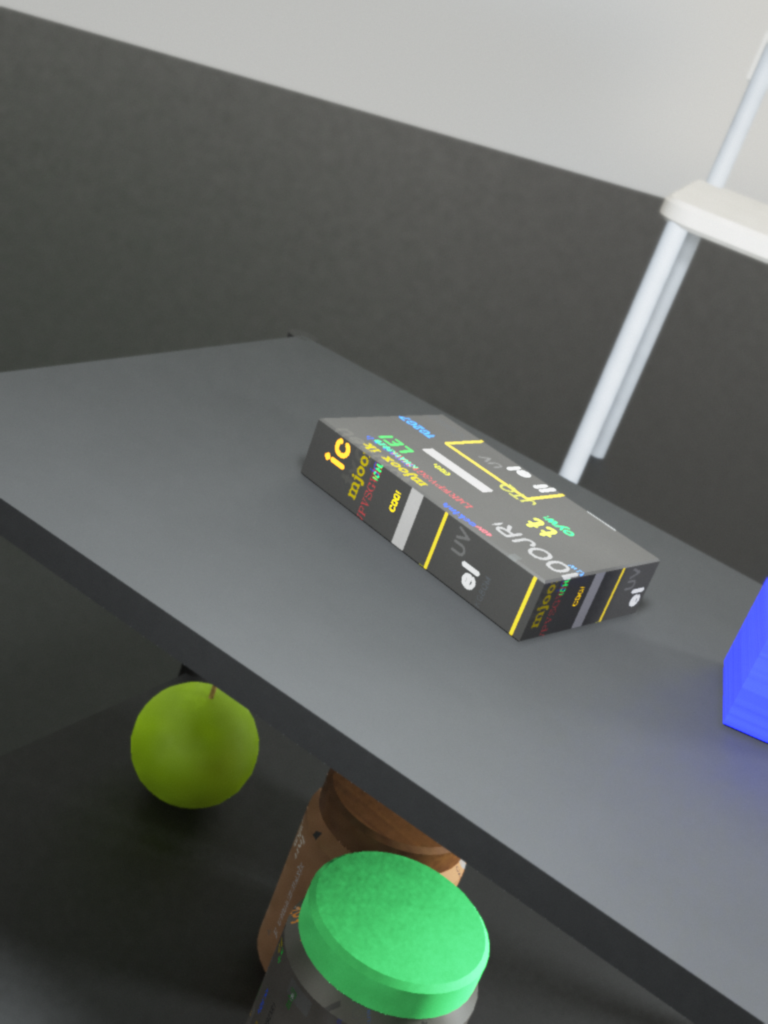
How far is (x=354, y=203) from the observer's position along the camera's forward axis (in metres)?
3.315

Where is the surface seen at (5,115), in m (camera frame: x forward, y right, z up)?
(2.877, -0.845, 0.885)

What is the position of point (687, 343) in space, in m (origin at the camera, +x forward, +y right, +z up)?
(3.148, 0.741, 0.412)

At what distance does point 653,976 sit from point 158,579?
182 millimetres

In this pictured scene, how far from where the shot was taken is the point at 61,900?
555mm

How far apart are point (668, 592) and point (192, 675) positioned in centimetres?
32.0

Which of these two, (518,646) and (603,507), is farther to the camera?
(603,507)

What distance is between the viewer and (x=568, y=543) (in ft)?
1.523

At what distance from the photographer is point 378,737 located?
0.358 metres

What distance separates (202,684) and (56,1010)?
176 millimetres

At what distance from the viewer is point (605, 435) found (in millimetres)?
2089

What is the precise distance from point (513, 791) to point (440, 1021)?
0.109 metres

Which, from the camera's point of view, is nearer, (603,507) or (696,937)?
(696,937)

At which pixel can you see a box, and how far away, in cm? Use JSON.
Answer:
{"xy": [479, 522], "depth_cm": 45.4}

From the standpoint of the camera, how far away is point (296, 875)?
53.3 centimetres

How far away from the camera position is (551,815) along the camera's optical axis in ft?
1.155

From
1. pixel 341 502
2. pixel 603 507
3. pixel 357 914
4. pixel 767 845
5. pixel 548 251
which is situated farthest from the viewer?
pixel 548 251

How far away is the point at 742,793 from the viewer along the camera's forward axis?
0.397 m
